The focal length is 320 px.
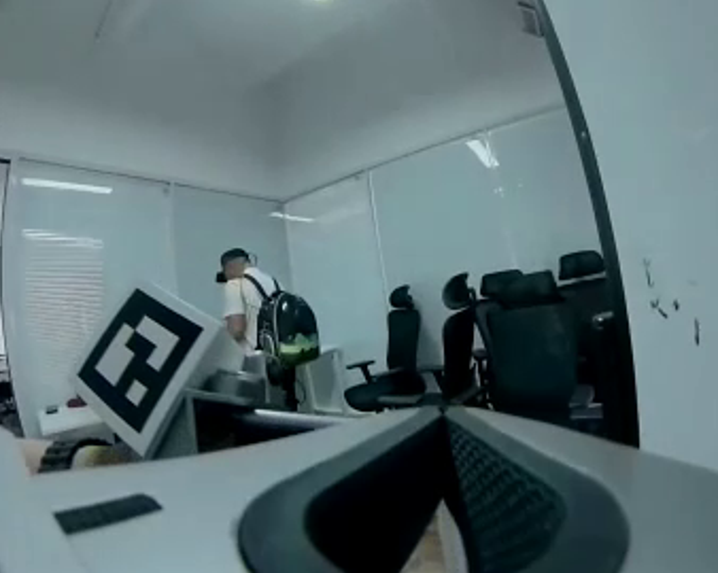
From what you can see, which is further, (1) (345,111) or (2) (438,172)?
(1) (345,111)

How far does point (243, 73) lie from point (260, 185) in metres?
1.203

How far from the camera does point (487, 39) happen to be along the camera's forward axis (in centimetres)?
202.3

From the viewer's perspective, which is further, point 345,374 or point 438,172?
point 345,374

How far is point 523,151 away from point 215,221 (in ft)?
8.839

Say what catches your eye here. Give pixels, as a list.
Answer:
- backpack (294,323)

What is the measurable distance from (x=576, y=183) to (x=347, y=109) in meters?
2.201

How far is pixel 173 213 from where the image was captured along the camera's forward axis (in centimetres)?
261.2

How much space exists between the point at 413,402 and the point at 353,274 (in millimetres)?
1585

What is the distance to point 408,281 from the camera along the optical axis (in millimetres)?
2717

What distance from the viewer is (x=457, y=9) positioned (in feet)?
6.859

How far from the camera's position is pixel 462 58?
2177 millimetres

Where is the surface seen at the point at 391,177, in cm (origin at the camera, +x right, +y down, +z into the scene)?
(26.5, -95.7, 270.4)

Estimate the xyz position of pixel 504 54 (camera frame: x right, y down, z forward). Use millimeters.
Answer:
(1073, -1863, 1978)

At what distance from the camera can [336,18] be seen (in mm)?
2311

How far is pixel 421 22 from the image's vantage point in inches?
89.58

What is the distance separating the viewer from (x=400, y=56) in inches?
97.05

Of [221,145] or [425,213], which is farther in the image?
[221,145]
